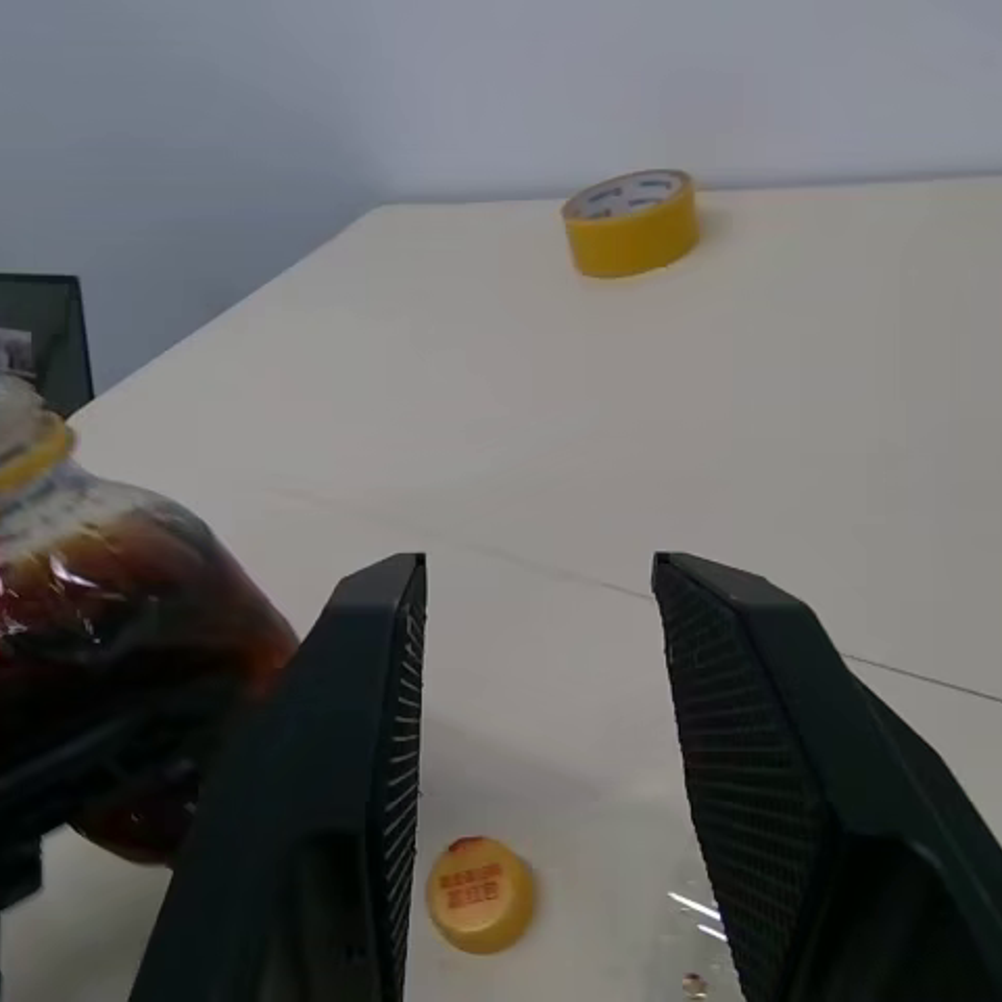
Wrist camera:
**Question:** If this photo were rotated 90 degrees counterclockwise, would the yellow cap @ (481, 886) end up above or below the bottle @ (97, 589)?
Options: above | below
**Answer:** above

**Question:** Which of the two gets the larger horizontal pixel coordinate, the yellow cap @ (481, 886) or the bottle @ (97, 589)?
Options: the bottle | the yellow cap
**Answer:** the yellow cap

